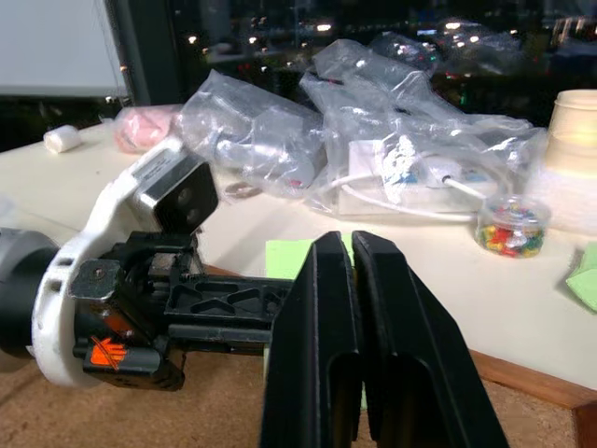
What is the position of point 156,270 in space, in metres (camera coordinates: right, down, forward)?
(-0.055, 0.019, 0.145)

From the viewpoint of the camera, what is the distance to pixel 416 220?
0.380 m

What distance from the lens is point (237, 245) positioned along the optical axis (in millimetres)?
363

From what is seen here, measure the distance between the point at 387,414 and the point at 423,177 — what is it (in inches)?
13.89

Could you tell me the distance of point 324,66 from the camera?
1.459 ft

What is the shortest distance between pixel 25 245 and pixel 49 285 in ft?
0.137

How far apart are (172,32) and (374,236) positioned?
1144 millimetres

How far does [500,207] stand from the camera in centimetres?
34.3

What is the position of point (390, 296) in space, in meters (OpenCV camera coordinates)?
(0.018, 0.013, 0.067)

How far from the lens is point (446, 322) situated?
65 millimetres

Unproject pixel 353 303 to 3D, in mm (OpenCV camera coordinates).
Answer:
(11, 15, 67)

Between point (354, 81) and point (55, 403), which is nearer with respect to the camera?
point (55, 403)

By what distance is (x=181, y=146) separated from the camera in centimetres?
18.5

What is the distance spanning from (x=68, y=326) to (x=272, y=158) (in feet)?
1.199

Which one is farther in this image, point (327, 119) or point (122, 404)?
point (327, 119)

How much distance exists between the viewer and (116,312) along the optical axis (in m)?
0.122

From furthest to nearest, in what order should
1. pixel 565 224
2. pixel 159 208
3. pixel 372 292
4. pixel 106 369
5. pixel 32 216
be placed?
pixel 32 216, pixel 565 224, pixel 159 208, pixel 106 369, pixel 372 292

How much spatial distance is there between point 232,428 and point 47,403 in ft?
0.381

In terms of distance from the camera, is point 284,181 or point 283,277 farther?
point 284,181

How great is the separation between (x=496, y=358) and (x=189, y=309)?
0.610 ft

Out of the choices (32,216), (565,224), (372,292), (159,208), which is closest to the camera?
(372,292)

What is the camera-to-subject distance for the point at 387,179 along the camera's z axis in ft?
1.282

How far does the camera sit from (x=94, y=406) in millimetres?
210
